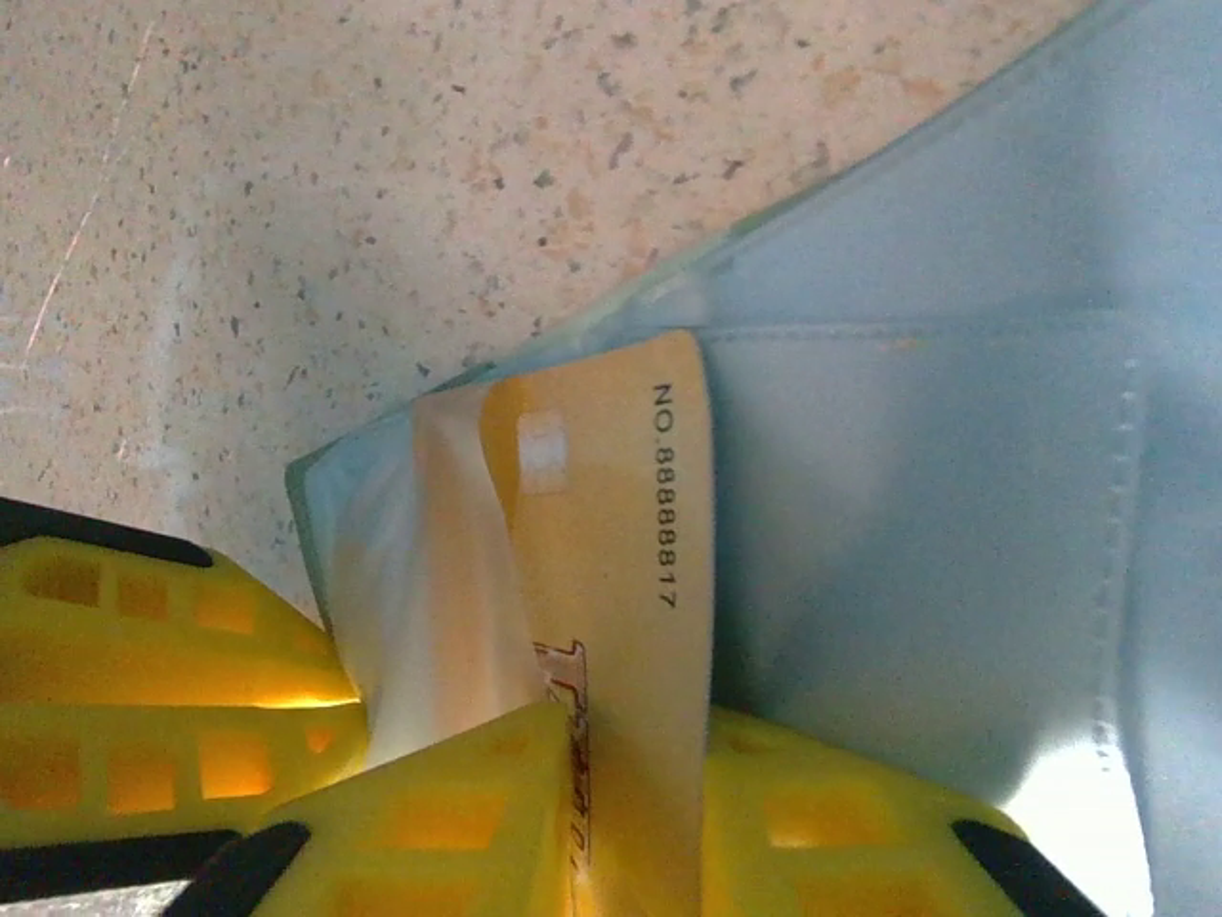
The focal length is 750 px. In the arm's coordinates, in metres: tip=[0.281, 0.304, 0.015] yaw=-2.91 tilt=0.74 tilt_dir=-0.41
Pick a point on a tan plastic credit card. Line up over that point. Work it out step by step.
Tan plastic credit card: pixel (611, 518)
Spot straight below the gripper: (624, 744)
Gap right in the image ≈ 0.003 m
Gap up in the image ≈ 0.028 m
Image right, in the arm's axes = (cos(yaw), sin(yaw)) = (cos(-2.91), sin(-2.91)) = (-0.973, -0.230)
Image up, in the arm's axes = (-sin(yaw), cos(yaw)) = (0.230, -0.973)
Move = gap right × image right + gap up × image up = 0.003 × (-0.973, -0.230) + 0.028 × (0.230, -0.973) = (0.004, -0.028) m
New position = tip + move = (0.281, 0.304) + (0.004, -0.028) = (0.285, 0.276) m
Length of the move = √(0.004² + (-0.028)²) = 0.028 m
Lined up to begin with (within 0.02 m)? 0.028 ≥ 0.02, so no
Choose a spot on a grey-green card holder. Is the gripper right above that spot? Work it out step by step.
Grey-green card holder: pixel (917, 497)
Spot straight below the gripper: (624, 744)
Gap right in the image ≈ 0.033 m
Gap up in the image ≈ 0.031 m
Image right, in the arm's axes = (cos(yaw), sin(yaw)) = (cos(-2.91), sin(-2.91)) = (-0.973, -0.230)
Image up, in the arm's axes = (-sin(yaw), cos(yaw)) = (0.230, -0.973)
Move = gap right × image right + gap up × image up = 0.033 × (-0.973, -0.230) + 0.031 × (0.230, -0.973) = (-0.025, -0.038) m
New position = tip + move = (0.281, 0.304) + (-0.025, -0.038) = (0.256, 0.266) m
Length of the move = √((-0.025)² + (-0.038)²) = 0.045 m
Lined up (within 0.02 m)? 0.045 ≥ 0.02, so no
